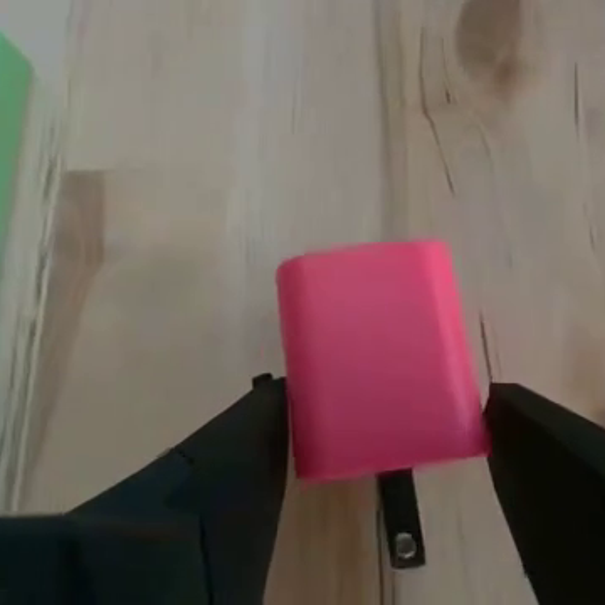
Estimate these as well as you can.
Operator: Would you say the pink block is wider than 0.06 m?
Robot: no
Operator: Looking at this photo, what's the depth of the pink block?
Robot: approx. 0.094 m
